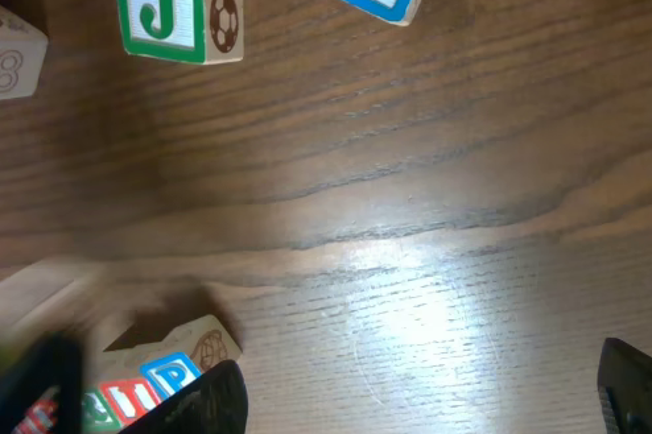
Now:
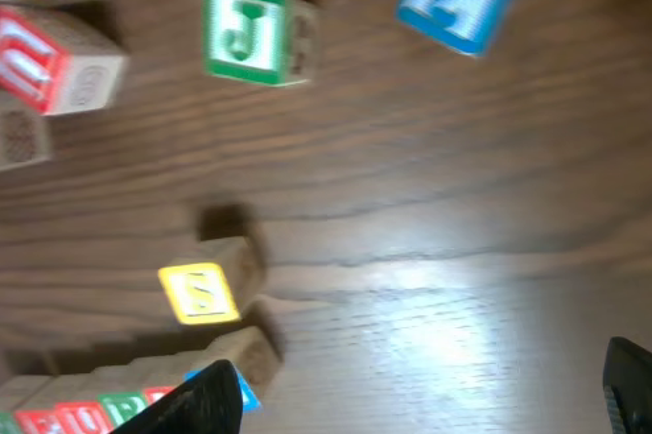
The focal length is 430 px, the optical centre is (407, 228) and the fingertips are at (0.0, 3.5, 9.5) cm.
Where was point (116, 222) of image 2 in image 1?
[61, 214]
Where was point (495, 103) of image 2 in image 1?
[433, 74]
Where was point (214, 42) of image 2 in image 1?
[133, 19]
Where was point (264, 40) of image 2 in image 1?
[185, 15]
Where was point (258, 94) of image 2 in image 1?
[192, 75]
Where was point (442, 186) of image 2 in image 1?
[389, 163]
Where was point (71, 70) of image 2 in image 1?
out of view
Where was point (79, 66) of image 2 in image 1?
out of view
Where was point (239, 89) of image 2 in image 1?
[173, 70]
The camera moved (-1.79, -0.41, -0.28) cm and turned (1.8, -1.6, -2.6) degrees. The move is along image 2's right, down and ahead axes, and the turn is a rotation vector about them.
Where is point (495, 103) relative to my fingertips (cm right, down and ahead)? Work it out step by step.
Match in image 1: (433, 74)
Lens distortion: small
With the camera's turn undone = (433, 74) rotated by (-1.8, 1.6, 2.6) degrees = (451, 90)
Parallax in x = 451 − 495 = -44 px
Pixels from centre = 451 − 407 = 44 px
Depth = (focal length × move right − pixels from centre × move ahead) / parallax = (430 × (-1.79) − 44 × (-0.28)) / (-44) = (-769.7 − (-12.32)) / (-44) = -757.38 / (-44) = 17.2 cm
Right of the camera = (x − centre x) × depth / focal length = (495 − 407) × 17.2 / 430 = 3.5 cm
Down from the camera = (y − centre y) × depth / focal length = (103 − 228) × 17.2 / 430 = -5.0 cm
Offset = (right, down, depth) − fingertips = (3.5, -5.0, 17.2) − (0.0, 3.5, 9.5) = (3.5, -8.5, 7.7) cm
Between the fingers? no
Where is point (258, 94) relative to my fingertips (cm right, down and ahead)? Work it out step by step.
Match in image 1: (192, 75)
Lens distortion: small
With the camera's turn undone = (192, 75) rotated by (-1.8, 1.6, 2.6) degrees = (216, 83)
Parallax in x = 216 − 258 = -42 px
Pixels from centre = 216 − 407 = -191 px
Depth = (focal length × move right − pixels from centre × move ahead) / parallax = (430 × (-1.79) − (-191) × (-0.28)) / (-42) = (-769.7 − 53.48) / (-42) = -823.18 / (-42) = 19.6 cm
Right of the camera = (x − centre x) × depth / focal length = (258 − 407) × 19.6 / 430 = -6.8 cm
Down from the camera = (y − centre y) × depth / focal length = (94 − 228) × 19.6 / 430 = -6.1 cm
Offset = (right, down, depth) − fingertips = (-6.8, -6.1, 19.6) − (0.0, 3.5, 9.5) = (-6.8, -9.6, 10.1) cm
Between the fingers? no
